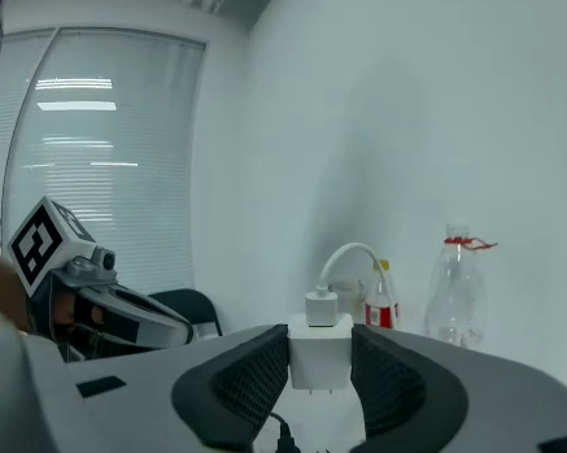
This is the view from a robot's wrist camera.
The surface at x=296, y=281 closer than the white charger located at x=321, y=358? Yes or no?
no
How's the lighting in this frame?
It's fairly even indoor light with a cool bluish-green tint, and ceiling lights reflect in the window.
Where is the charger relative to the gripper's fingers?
It's held between the two black gripper fingers.
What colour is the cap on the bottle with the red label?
yellow
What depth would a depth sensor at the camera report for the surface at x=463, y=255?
7.3 inches
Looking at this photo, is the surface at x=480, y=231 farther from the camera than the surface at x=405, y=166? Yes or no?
no
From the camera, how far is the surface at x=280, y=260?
25.4 inches
